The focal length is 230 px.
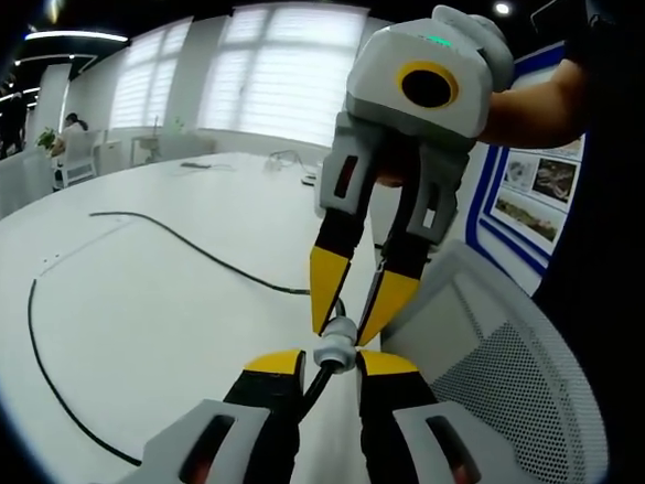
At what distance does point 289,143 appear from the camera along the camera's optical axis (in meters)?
2.37

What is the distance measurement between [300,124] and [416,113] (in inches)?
98.90

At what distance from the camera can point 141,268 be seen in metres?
0.30

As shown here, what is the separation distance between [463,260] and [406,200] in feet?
0.65

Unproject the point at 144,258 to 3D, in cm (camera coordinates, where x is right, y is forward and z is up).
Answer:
(-31.8, 32.9, -2.8)

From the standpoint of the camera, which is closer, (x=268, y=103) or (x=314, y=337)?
(x=314, y=337)

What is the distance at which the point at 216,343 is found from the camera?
236 millimetres

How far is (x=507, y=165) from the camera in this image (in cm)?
138.8

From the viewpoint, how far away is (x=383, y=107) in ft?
0.35

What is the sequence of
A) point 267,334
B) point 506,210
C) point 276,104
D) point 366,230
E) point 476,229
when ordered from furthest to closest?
point 276,104, point 476,229, point 506,210, point 366,230, point 267,334

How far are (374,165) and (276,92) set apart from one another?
8.765 ft

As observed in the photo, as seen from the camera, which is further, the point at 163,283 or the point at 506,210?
the point at 506,210

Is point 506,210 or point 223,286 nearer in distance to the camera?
point 223,286

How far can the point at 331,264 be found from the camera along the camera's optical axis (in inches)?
5.09

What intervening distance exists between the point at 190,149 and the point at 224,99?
121.8 cm

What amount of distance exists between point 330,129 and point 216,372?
244.4 centimetres

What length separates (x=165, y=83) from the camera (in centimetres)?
229.3

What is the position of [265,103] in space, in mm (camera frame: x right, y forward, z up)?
(-658, 2252, 1572)

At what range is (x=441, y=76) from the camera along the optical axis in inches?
2.87

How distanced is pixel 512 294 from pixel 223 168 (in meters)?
1.30

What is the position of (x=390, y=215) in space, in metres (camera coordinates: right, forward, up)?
(0.717, 2.372, 0.280)

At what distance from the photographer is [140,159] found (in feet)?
7.89

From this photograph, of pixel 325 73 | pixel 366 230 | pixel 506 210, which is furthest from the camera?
pixel 325 73
